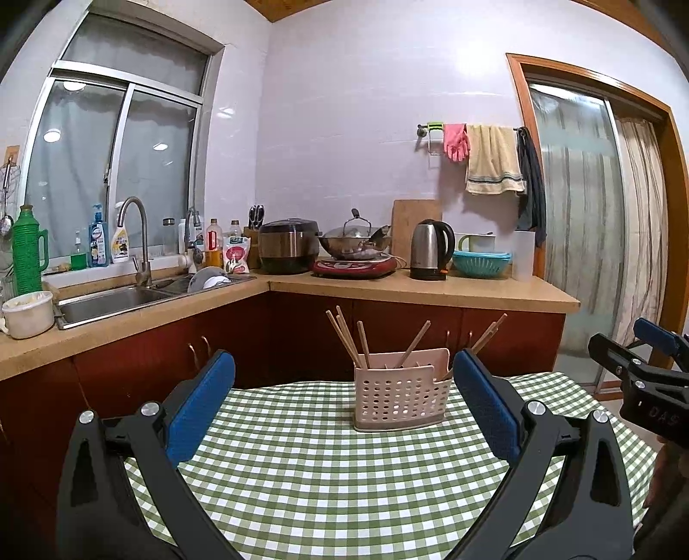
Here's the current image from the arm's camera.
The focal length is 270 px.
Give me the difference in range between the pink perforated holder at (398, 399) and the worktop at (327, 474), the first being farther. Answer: approximately 9.4cm
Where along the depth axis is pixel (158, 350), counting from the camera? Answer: approximately 56.4cm
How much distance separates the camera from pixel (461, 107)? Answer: approximately 109.9cm
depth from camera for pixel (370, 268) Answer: approximately 99.8cm
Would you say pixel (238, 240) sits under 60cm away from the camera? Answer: no
